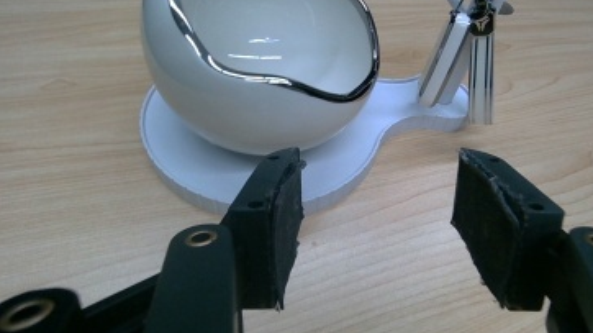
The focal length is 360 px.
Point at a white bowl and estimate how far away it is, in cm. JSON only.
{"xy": [259, 33], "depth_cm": 24.8}
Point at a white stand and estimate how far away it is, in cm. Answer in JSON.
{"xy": [203, 171], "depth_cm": 21.9}
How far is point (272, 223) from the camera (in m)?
0.075
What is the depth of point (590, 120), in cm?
33.6
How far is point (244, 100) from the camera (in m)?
0.166
